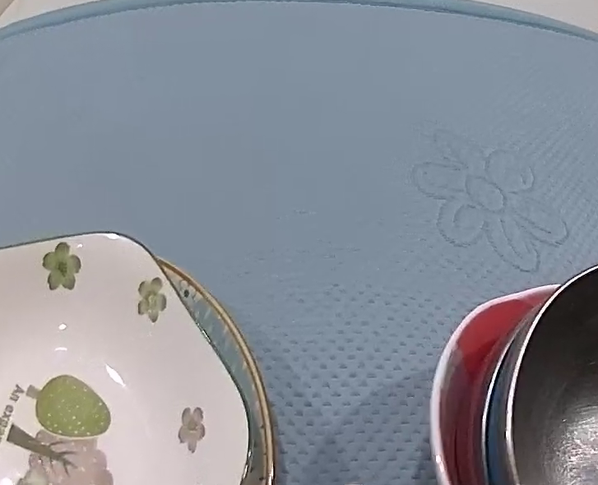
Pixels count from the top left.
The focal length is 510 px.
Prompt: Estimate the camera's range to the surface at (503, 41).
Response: 402 mm.

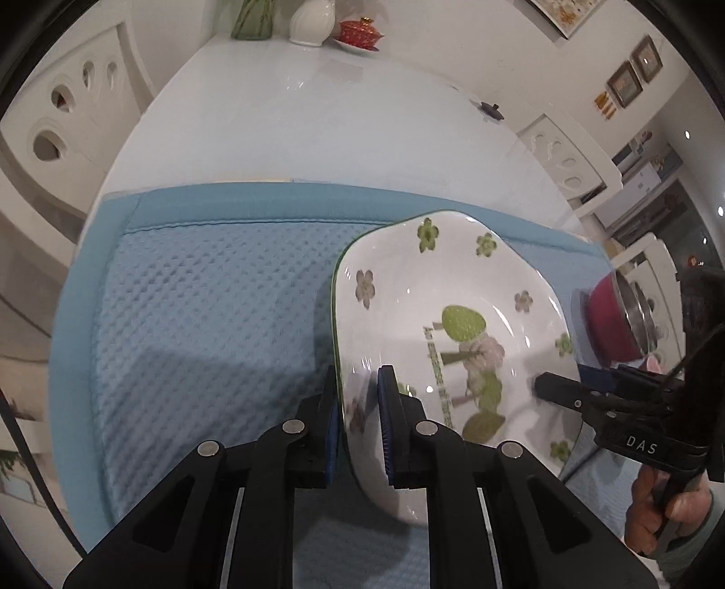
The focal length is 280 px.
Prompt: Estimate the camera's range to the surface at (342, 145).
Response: 269 mm.

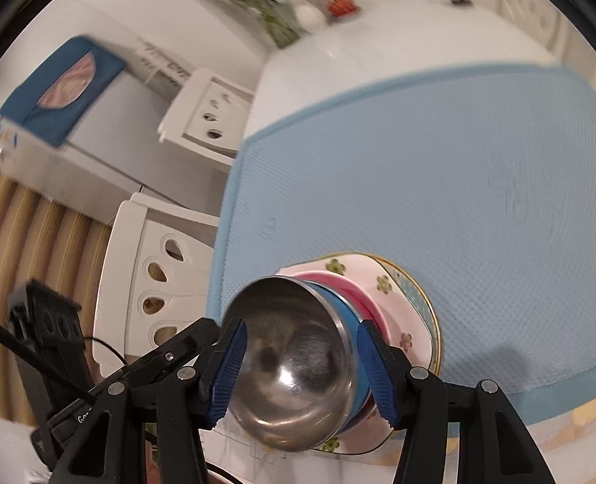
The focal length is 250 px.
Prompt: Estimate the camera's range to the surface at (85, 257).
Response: 1020 mm.

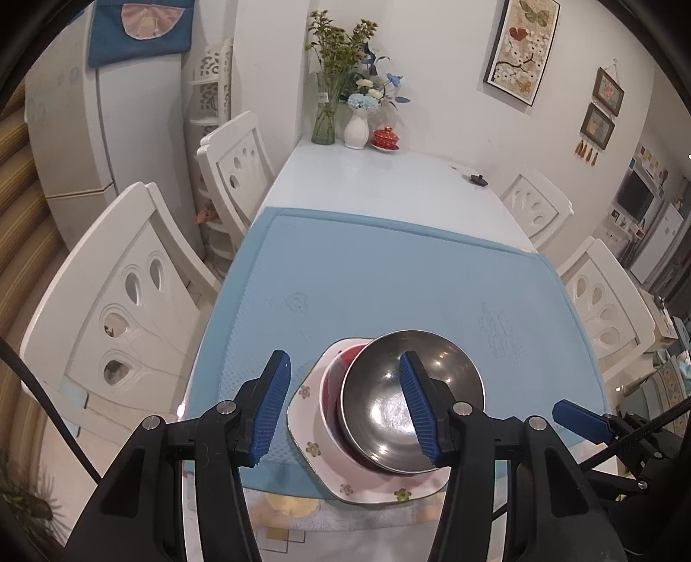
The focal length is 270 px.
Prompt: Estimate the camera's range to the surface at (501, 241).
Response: 621 mm.

